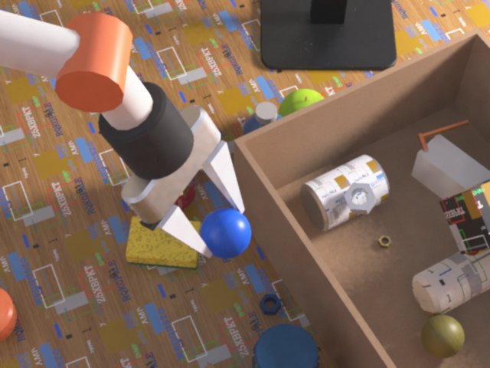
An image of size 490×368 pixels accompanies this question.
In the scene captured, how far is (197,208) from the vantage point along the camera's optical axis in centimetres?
142.9

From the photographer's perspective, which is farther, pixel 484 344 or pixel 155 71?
pixel 155 71

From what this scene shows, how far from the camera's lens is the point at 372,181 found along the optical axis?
1.372 m

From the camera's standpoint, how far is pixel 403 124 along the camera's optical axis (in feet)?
4.904

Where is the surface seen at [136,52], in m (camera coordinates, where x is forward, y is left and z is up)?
(1.582, 0.176, 0.213)

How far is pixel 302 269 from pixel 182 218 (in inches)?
11.96

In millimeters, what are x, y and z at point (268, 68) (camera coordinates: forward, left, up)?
(1567, -38, 185)

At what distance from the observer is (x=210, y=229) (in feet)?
3.494

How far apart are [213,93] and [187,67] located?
0.222 ft

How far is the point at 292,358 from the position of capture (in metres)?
1.178

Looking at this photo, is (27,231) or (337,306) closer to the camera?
(337,306)

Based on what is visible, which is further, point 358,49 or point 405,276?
point 358,49

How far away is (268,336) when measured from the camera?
119.2 cm

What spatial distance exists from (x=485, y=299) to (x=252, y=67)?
0.519m

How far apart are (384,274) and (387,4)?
49.9 cm

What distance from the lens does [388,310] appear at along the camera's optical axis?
1.344m

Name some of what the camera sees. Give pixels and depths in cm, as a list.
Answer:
- ball [226, 232]: 106.0 cm
- sponge [159, 248]: 136.4 cm

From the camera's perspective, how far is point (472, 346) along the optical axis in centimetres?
131.6
